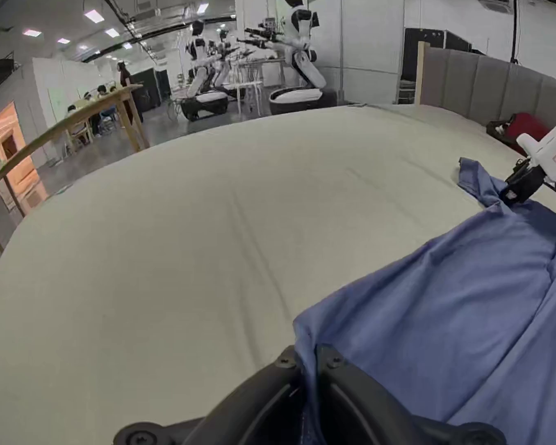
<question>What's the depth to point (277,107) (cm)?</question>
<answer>225.3 centimetres</answer>
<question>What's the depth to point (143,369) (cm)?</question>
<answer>16.3 centimetres</answer>
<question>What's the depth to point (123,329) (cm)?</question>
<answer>19.9 centimetres</answer>
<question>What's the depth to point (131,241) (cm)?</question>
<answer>31.9 centimetres</answer>
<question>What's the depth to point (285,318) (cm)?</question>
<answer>19.3 centimetres</answer>
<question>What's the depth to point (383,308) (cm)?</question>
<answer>15.7 centimetres</answer>
